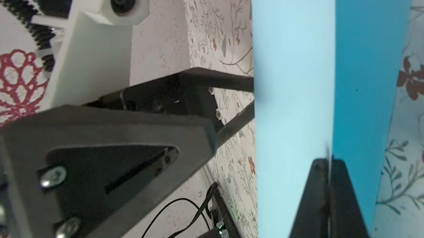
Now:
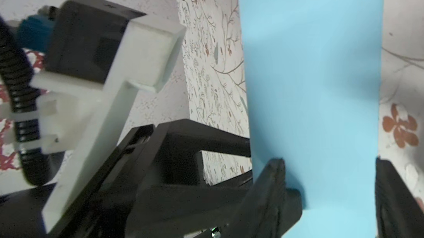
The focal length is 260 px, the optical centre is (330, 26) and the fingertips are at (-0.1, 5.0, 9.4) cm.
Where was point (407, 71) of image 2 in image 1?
[419, 21]
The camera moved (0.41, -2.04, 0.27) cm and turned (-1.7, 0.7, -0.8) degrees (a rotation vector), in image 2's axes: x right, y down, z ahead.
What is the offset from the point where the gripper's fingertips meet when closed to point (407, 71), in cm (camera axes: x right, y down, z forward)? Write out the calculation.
Match in image 1: (419, 21)
Lens distortion: small
With the camera's turn undone = (419, 21) rotated by (1.7, -0.7, 0.8) degrees = (416, 15)
Parallax in y = 15 - 71 = -56 px
Pixels from centre = 15 - 26 = -11 px
Depth = (focal length * move down - pixels from centre * move ahead) / parallax = (260 * (-2.04) - (-11) * 0.27) / (-56) = (-530.4 - (-2.97)) / (-56) = -527.43 / (-56) = 9.4 cm
Right of the camera = (x - centre x) * depth / focal length = (407 - 330) * 9.4 / 260 = 2.8 cm
Down from the camera = (y - centre y) * depth / focal length = (71 - 26) * 9.4 / 260 = 1.6 cm
Offset = (right, down, depth) - fingertips = (2.8, 1.6, 9.4) - (-0.1, 5.0, 9.4) = (2.9, -3.4, 0.0) cm
Between the fingers? no
